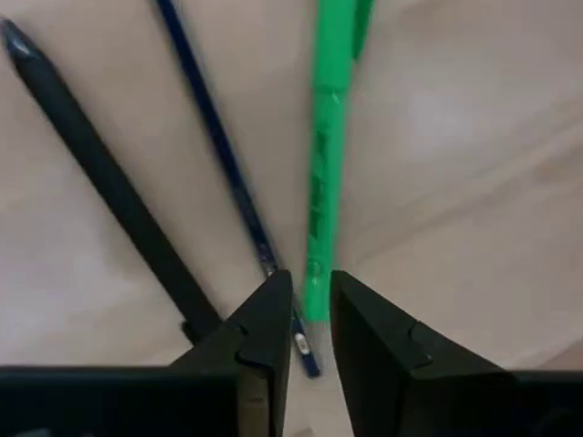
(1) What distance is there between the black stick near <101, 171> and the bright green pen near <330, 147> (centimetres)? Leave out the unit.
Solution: 7.0
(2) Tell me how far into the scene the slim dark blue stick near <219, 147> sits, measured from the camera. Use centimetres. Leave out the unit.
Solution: 12.3
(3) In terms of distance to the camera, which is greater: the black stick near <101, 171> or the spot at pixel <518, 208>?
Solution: spot at pixel <518, 208>
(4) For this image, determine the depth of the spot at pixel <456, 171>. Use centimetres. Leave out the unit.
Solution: 13.3
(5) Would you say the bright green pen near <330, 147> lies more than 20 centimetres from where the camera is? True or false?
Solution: False.
